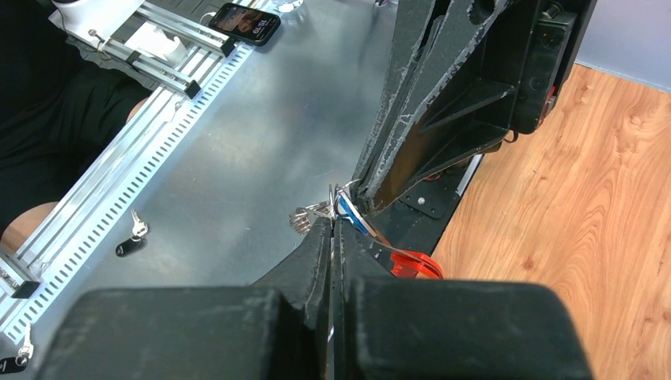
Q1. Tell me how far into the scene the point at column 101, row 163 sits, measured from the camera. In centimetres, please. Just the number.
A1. 62.2

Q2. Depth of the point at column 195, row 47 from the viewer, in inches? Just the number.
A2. 27.2

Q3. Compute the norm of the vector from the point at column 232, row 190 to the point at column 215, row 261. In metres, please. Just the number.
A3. 0.117

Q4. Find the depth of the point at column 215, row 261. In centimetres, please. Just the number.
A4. 51.9

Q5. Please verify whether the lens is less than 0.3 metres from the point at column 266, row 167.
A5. No.

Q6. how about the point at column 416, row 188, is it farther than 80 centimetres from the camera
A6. No.

